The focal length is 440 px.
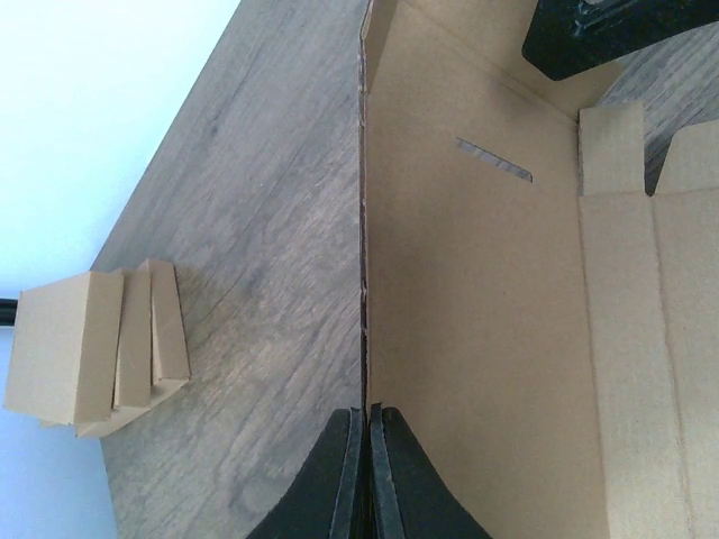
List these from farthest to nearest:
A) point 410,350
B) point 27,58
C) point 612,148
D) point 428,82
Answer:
point 27,58, point 612,148, point 428,82, point 410,350

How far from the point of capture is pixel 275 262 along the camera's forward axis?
1.242 ft

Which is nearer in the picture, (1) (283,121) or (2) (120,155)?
(1) (283,121)

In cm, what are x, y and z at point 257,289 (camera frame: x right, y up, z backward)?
(-9.4, -1.4, -38.8)

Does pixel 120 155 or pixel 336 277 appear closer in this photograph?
pixel 336 277

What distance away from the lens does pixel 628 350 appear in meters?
0.182

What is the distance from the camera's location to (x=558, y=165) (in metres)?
0.192

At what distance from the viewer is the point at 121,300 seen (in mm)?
409

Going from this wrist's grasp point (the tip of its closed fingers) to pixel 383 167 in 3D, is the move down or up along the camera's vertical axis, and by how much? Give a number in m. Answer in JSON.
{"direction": "up", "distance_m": 0.065}

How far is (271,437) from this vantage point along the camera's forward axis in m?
0.352

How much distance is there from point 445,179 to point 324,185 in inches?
8.65

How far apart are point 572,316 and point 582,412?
39mm

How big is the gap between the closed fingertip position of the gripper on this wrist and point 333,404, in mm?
230

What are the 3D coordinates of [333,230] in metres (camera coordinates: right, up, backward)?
(-0.024, 0.033, -0.340)

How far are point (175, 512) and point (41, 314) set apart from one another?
0.243 m

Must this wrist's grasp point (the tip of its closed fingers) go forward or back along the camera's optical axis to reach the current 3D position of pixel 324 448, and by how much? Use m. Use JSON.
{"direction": "back", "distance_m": 0.023}

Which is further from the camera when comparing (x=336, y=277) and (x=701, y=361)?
(x=336, y=277)

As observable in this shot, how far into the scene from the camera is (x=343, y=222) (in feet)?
1.098

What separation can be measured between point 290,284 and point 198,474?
206 mm

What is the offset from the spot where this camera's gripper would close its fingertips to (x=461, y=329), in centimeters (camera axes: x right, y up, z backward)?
(3.0, 1.7, -4.5)

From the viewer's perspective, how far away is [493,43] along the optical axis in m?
0.159

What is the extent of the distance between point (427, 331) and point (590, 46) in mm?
89

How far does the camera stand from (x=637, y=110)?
0.193 m

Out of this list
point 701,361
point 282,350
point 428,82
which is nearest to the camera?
point 428,82

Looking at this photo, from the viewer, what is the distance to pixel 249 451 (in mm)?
366

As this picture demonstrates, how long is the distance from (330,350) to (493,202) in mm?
197

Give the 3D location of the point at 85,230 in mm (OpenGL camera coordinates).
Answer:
(-400, 61, -626)
